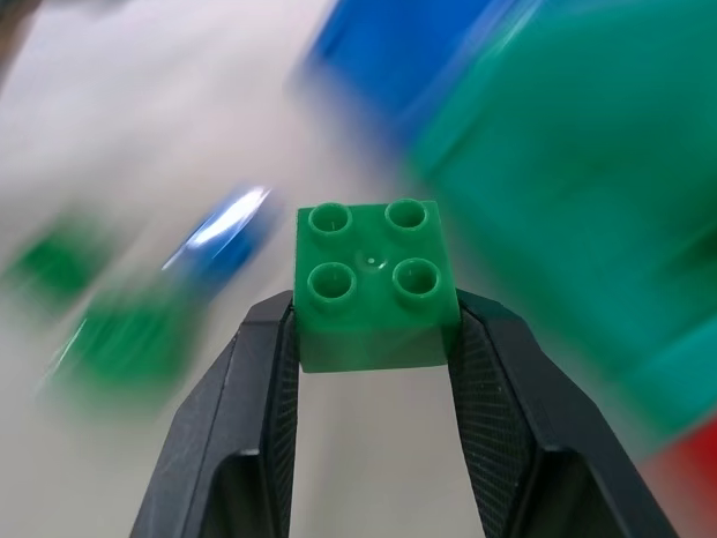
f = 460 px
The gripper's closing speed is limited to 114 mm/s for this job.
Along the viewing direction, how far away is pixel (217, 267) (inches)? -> ~7.4 in
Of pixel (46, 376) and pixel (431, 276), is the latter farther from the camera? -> no
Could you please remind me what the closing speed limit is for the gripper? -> The gripper's closing speed limit is 114 mm/s.
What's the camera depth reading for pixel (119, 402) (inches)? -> ~5.9 in
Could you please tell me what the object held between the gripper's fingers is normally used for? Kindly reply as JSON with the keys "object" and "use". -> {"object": "toy building brick", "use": "connecting with other bricks to build toy structures"}
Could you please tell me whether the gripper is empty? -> No, it isn't empty.
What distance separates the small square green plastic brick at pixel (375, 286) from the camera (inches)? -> ~3.5 in
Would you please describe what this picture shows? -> A gripper with two dark fingers holds a green toy brick with four round studs above a pale surface, with blurred green, blue and red objects in the background.
